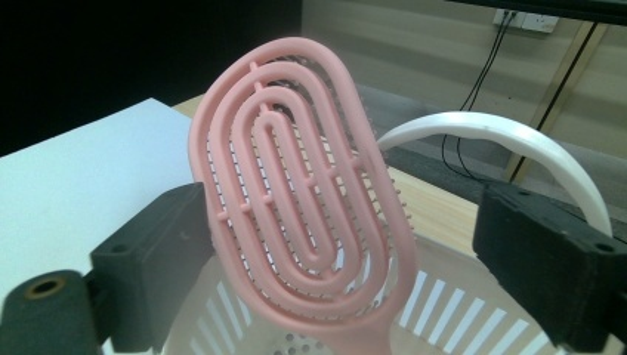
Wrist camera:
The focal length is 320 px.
Prompt: The white slotted basket at (x=445, y=296) or pixel (x=497, y=235), which one's closer? Reply in plain English.
Response: Between pixel (x=497, y=235) and the white slotted basket at (x=445, y=296), the one that comes first in depth is pixel (x=497, y=235).

Prompt: Pixel (x=405, y=135) or pixel (x=96, y=102), which one's closer? Reply in plain English.
Response: Between pixel (x=96, y=102) and pixel (x=405, y=135), the one that comes first in depth is pixel (x=405, y=135).

Prompt: Pixel (x=309, y=258) or pixel (x=473, y=59), which one's closer? Reply in plain English.
Response: Between pixel (x=473, y=59) and pixel (x=309, y=258), the one that comes first in depth is pixel (x=309, y=258).

